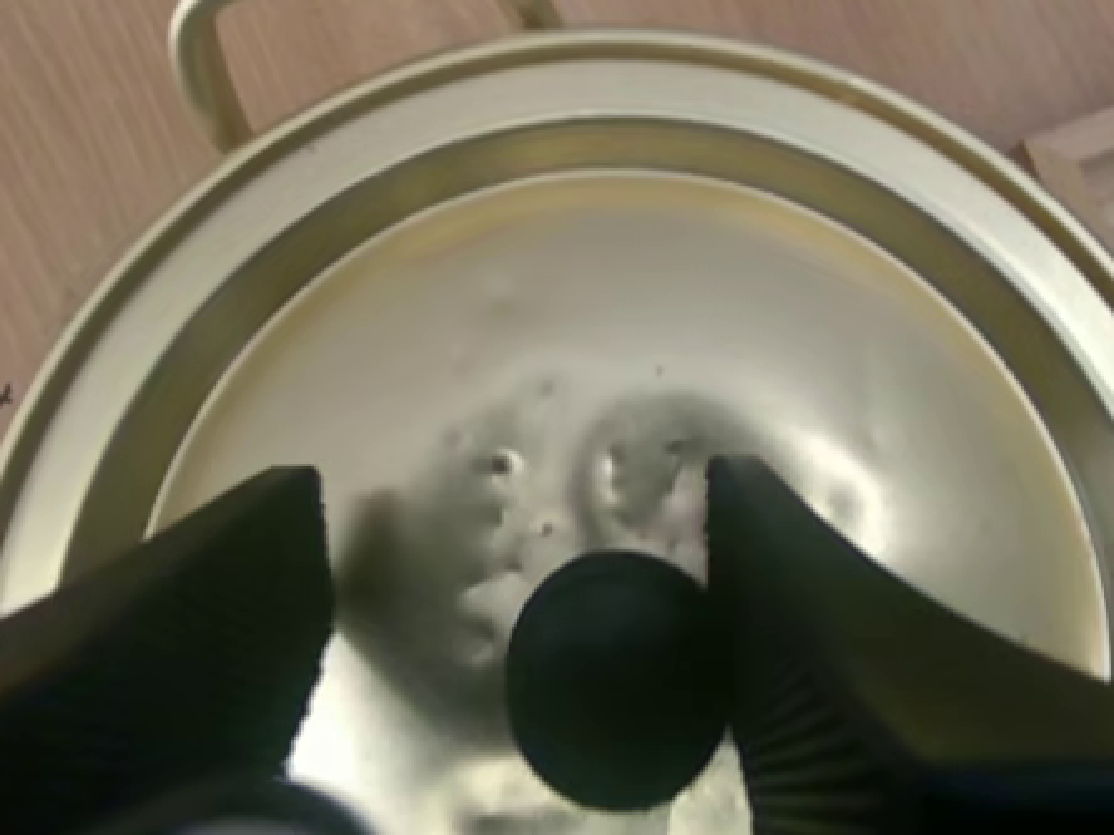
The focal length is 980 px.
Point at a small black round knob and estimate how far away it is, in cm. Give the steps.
Pixel: (613, 680)
Opposite edges: (618, 552), (618, 811)
Size in the image = 811 - 552 = 259 px
True size ≈ 2.9 cm
Distance from the camera = focal length * true size / size in the image = 980 * 2.9 / 259 = 11.0 cm
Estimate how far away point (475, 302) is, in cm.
14.1
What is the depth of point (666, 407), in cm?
13.3
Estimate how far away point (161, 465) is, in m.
0.136
